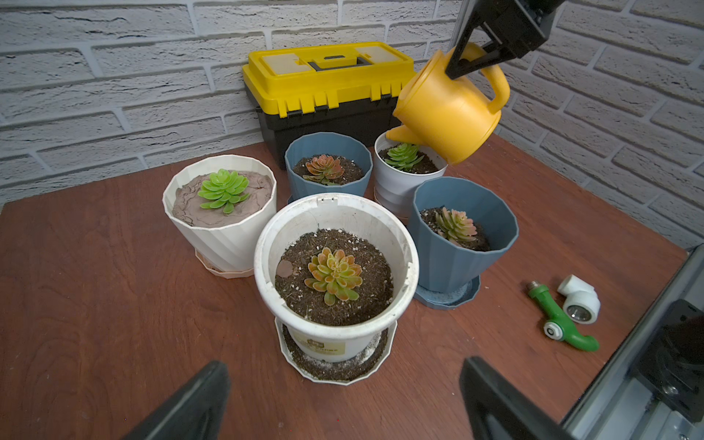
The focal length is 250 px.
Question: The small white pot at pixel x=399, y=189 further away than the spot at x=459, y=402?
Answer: Yes.

